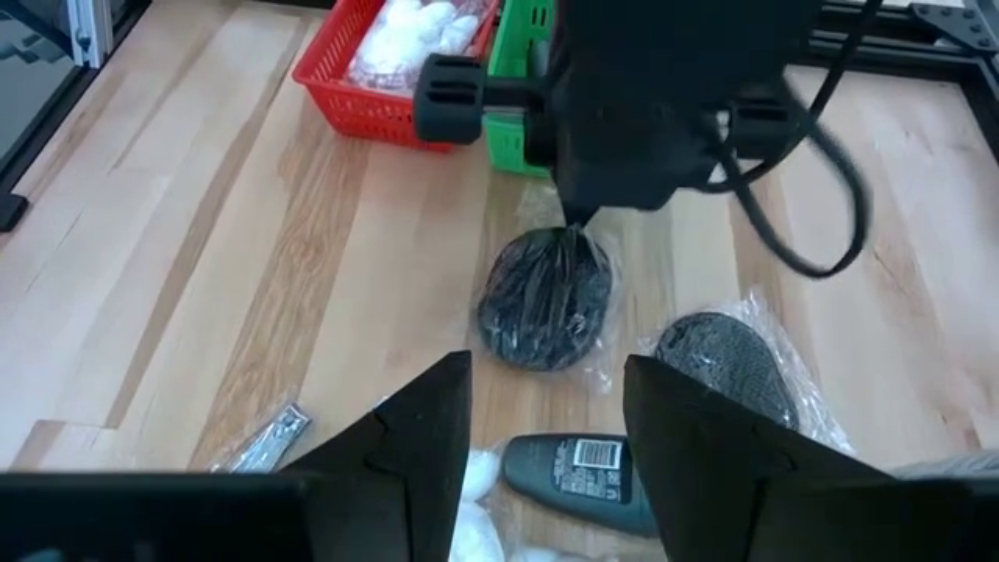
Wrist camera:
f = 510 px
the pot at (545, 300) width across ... 3 inches
